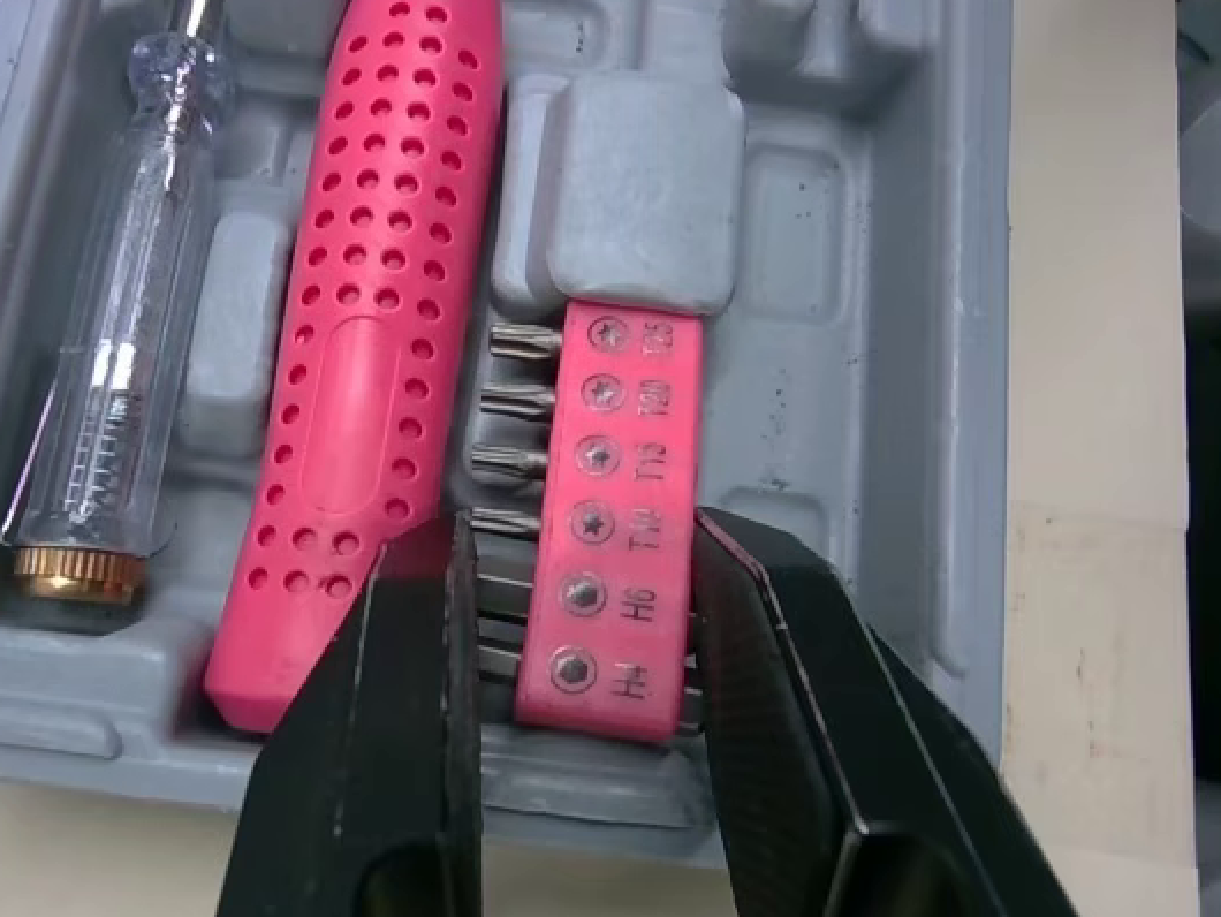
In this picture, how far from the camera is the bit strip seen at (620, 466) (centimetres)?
Depth: 10.0 cm.
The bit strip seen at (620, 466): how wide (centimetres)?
About 1.6 cm, judging by the image.
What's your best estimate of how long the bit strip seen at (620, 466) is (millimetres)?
around 48 mm
